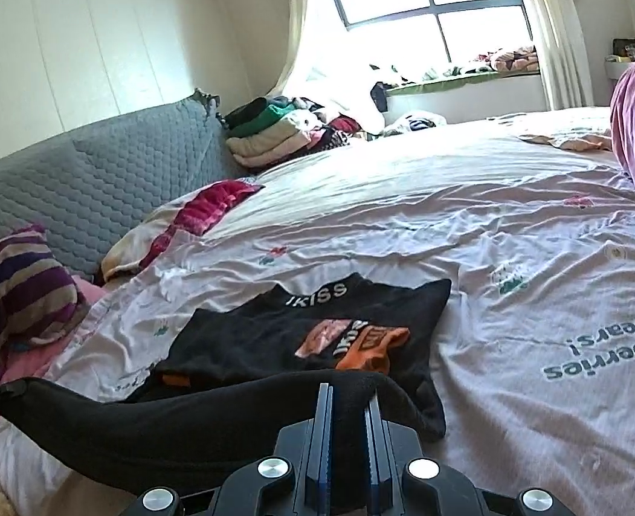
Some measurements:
**Question:** Depth reading at the grey quilted headboard at (64, 193) in metres? A rough figure will do.
**Answer:** Around 1.13 m.

**Question:** Depth reading at the spot at pixel (332, 188) in metres? A rough figure will do.
**Answer:** Around 1.17 m.

**Question:** Depth reading at the spot at pixel (116, 359) in metres? A rough figure will do.
**Answer:** Around 0.60 m.

**Question:** Depth reading at the spot at pixel (164, 456) in metres? A rough figure will do.
**Answer:** Around 0.15 m.

